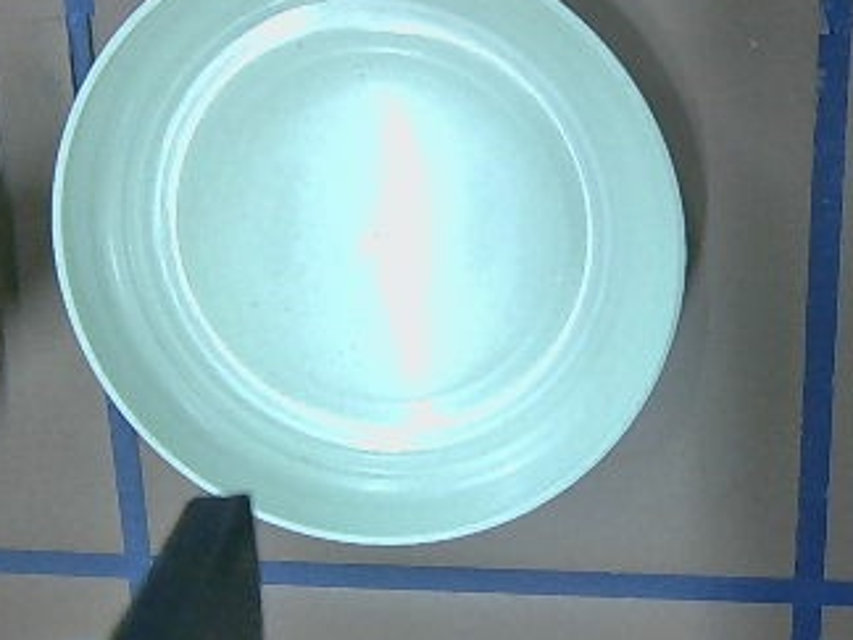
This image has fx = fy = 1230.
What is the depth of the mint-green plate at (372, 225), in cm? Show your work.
Actual size ≈ 19.7 cm
Opposite edges: (83, 92), (655, 378)
Size in pixels = sqrt((655 - 83)^2 + (378 - 92)^2) = 640 px
Depth = focal length * actual size / size in pixels = 1230 * 19.7 / 640 = 37.9 cm
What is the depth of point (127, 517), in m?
0.445
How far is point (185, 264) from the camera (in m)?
0.409
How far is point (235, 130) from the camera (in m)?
0.395
